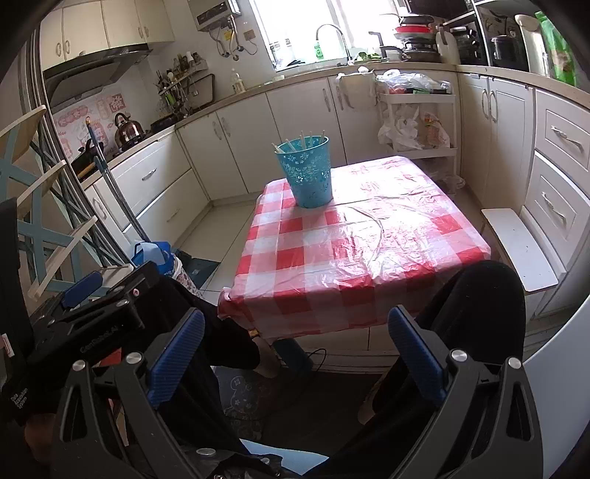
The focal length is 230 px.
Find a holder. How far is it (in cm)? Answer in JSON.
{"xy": [307, 173], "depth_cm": 50.9}
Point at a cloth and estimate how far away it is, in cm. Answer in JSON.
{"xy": [361, 243], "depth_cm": 42.9}
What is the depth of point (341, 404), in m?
0.560
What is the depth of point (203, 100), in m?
1.524
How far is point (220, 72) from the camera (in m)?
1.437
